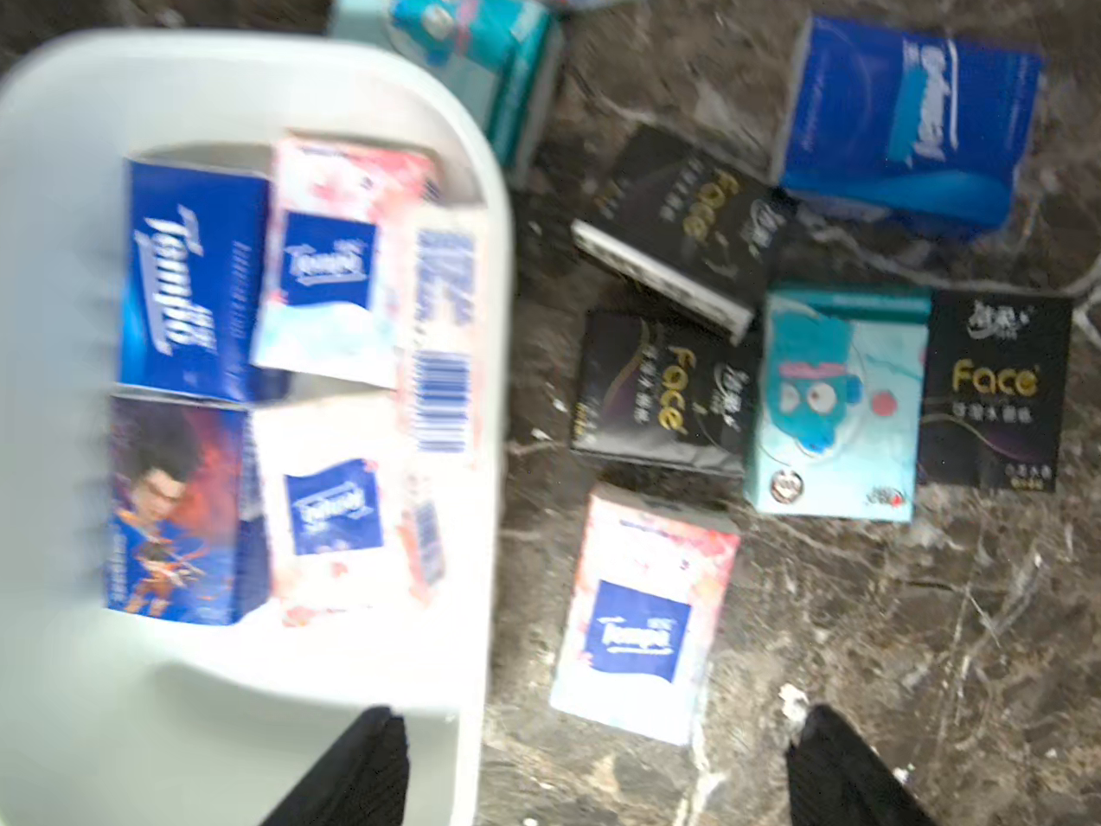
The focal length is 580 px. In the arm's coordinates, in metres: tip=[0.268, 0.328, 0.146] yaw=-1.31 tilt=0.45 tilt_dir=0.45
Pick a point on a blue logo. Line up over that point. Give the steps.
Blue logo: at (643, 617)
Going straight down, the gripper lands at: (619, 544)
Error right in the picture ≈ 0.008 m
Error up in the picture ≈ -0.023 m
Picture right, in the arm's axes = (cos(yaw), sin(yaw)) = (cos(-1.31), sin(-1.31)) = (0.258, -0.966)
Picture up, in the arm's axes = (-sin(yaw), cos(yaw)) = (0.966, 0.258)
Move = error right · picture right + error up · picture up = 0.008 · (0.258, -0.966) + (-0.023) · (0.966, 0.258) = (-0.020, -0.014) m
Target = tip + move = (0.268, 0.328) + (-0.020, -0.014) = (0.248, 0.314) m
Distance to move = √((-0.020)² + (-0.014)²) = 0.024 m
Lined up before the move (within 0.02 m)? 0.024 ≥ 0.02, so no
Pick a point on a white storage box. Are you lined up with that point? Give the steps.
White storage box: at (36, 312)
Going straight down, the gripper lands at: (619, 544)
Error right in the picture ≈ -0.187 m
Error up in the picture ≈ 0.073 m
Picture right, in the arm's axes = (cos(yaw), sin(yaw)) = (cos(-1.31), sin(-1.31)) = (0.258, -0.966)
Picture up, in the arm's axes = (-sin(yaw), cos(yaw)) = (0.966, 0.258)
Move = error right · picture right + error up · picture up = -0.187 · (0.258, -0.966) + 0.073 · (0.966, 0.258) = (0.022, 0.199) m
Target = tip + move = (0.268, 0.328) + (0.022, 0.199) = (0.290, 0.527) m
Distance to move = √(0.022² + 0.199²) = 0.200 m
Lined up (within 0.02 m)? 0.200 ≥ 0.02, so no
